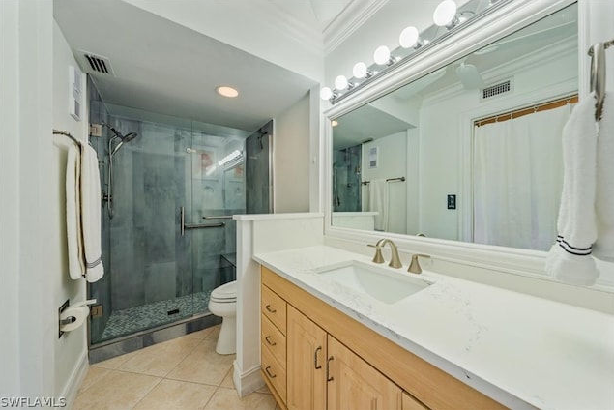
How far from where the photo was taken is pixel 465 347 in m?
0.49

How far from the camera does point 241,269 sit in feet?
4.35

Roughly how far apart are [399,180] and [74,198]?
1774 mm

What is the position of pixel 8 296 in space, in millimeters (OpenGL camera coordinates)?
(-550, -168, -400)

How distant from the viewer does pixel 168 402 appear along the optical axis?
1.27m

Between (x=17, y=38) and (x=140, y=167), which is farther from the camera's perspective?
(x=140, y=167)

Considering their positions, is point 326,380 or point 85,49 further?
point 85,49

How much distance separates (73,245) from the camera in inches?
45.5

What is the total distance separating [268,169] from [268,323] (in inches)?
63.2

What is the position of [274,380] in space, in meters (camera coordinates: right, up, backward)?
(-0.18, -0.95, -1.18)

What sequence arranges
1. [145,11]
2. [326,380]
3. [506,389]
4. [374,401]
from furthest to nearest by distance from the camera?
[145,11]
[326,380]
[374,401]
[506,389]

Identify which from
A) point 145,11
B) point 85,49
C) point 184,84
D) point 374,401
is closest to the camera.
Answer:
point 374,401

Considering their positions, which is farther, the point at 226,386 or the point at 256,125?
the point at 256,125

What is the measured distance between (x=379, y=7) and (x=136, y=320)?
3.12 meters

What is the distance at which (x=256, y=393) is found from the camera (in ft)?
4.42

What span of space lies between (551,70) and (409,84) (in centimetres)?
53

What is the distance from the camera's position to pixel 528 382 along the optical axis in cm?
40

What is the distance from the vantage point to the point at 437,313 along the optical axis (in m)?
0.65

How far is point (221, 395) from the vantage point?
4.37 feet

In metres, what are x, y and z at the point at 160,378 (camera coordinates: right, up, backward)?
(-0.98, -1.15, -1.45)

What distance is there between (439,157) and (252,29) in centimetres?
133

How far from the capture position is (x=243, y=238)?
1.31m

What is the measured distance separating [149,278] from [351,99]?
8.88ft
